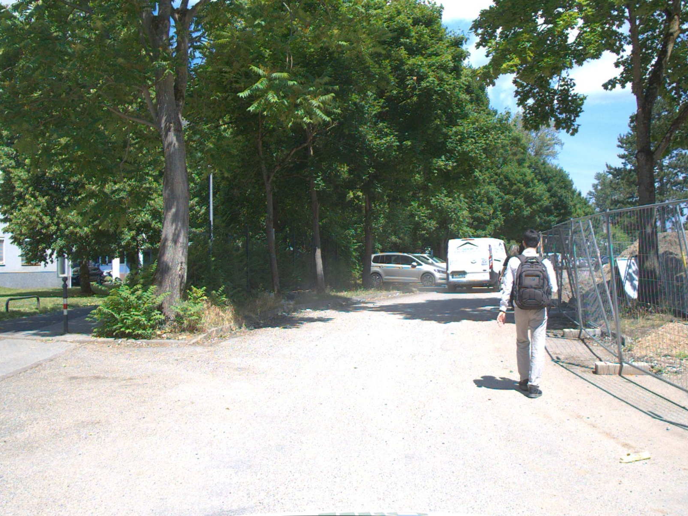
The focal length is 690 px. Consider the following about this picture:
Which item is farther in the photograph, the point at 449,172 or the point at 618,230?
the point at 449,172

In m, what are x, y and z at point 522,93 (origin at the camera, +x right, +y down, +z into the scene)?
(4.31, -3.79, 16.76)

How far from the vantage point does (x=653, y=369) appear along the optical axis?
29.6ft

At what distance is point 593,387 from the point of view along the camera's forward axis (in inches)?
319

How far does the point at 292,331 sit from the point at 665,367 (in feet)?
22.9

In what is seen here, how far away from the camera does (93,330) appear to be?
45.5ft

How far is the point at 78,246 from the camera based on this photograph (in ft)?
88.1

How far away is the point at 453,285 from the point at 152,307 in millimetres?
16237

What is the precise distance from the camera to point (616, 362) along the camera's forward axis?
9.02 metres

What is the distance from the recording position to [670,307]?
13.2 m

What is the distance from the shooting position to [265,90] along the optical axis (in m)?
12.3

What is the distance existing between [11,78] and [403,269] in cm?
2359

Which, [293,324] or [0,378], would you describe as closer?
[0,378]

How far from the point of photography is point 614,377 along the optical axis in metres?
8.65

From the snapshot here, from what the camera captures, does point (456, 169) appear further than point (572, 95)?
Yes

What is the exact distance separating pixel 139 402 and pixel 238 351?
3.79 meters

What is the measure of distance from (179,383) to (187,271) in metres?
4.53

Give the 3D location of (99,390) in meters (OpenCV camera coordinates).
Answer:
(-2.85, 1.48, 8.09)

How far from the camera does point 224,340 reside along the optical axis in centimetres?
1223

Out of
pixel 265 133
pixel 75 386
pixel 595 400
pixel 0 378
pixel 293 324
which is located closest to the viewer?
pixel 595 400

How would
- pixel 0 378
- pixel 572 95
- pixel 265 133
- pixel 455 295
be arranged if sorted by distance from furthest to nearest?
pixel 455 295 → pixel 265 133 → pixel 572 95 → pixel 0 378

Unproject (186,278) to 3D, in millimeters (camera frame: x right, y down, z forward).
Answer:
(-2900, 365, 12782)

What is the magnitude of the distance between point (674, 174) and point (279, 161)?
56.6 meters
